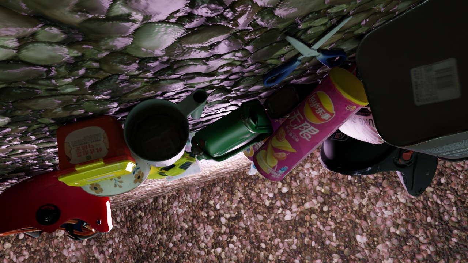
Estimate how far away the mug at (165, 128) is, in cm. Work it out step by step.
Edge pixels: (126, 117), (200, 117)
True size ~ 10.5 cm
Apparent size = 200 - 126 = 74 px
Focal length ~ 340 px
Depth = focal length * true size / apparent size = 340 * 10.5 / 74 = 48.2 cm
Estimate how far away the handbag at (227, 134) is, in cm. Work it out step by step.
Edge pixels: (193, 154), (266, 113)
True size ~ 14.4 cm
Apparent size = sqrt((266 - 193)**2 + (154 - 113)**2) = 84 px
Depth = focal length * true size / apparent size = 340 * 14.4 / 84 = 58.3 cm
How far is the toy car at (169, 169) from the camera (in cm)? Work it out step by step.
Edge pixels: (147, 178), (195, 156)
True size ~ 9.2 cm
Apparent size = sqrt((195 - 147)**2 + (178 - 156)**2) = 53 px
Depth = focal length * true size / apparent size = 340 * 9.2 / 53 = 59.0 cm
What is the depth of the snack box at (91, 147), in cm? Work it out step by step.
Edge pixels: (58, 178), (134, 159)
True size ~ 10.7 cm
Apparent size = sqrt((134 - 58)**2 + (178 - 159)**2) = 78 px
Depth = focal length * true size / apparent size = 340 * 10.7 / 78 = 46.6 cm
